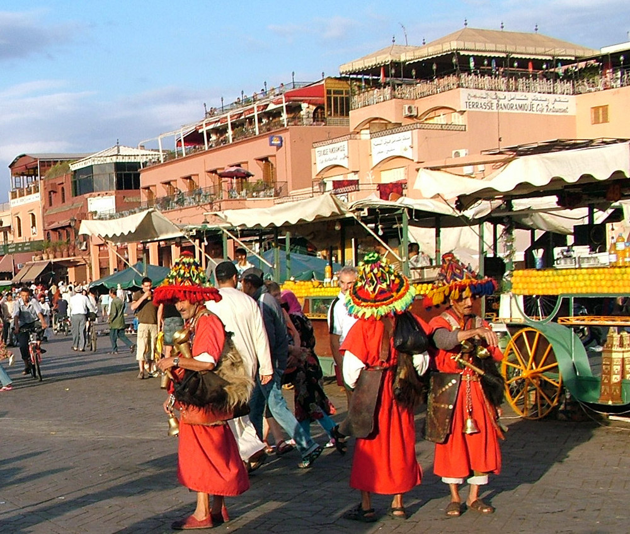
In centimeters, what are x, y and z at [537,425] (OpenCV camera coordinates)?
(223, 159, 935)

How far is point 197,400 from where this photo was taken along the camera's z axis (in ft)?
19.2

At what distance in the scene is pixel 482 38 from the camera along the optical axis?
42688 mm

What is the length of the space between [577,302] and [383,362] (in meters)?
4.94

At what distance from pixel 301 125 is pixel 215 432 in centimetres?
3778

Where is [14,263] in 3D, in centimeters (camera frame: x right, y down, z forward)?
(-2219, -23, 6894)

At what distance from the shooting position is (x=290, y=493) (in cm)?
697

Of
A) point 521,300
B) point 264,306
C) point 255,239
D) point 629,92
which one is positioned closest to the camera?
point 264,306

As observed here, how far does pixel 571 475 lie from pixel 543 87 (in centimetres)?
3380

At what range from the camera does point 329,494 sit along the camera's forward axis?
689 cm

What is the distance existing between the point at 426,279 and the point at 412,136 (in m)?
23.5

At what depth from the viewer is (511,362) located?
9.80 m

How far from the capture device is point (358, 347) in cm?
604

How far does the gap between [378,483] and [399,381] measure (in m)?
0.66

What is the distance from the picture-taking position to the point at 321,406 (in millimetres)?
8320

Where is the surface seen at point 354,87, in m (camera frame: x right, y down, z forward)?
(1.82, -8.25, 43.00)

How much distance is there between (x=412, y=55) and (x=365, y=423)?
3690 cm

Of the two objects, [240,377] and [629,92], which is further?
[629,92]

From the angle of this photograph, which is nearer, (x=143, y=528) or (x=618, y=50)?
(x=143, y=528)

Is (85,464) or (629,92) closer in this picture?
(85,464)

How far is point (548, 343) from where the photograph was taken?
367 inches

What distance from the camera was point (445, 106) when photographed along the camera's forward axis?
36.9 meters

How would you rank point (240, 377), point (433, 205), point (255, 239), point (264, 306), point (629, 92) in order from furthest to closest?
point (629, 92)
point (255, 239)
point (433, 205)
point (264, 306)
point (240, 377)
